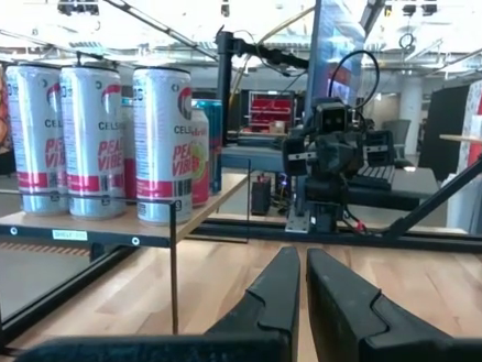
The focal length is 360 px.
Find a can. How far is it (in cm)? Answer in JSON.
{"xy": [31, 78], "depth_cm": 34.6}
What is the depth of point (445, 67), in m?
4.12
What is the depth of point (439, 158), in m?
3.94
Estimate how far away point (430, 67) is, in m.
4.17
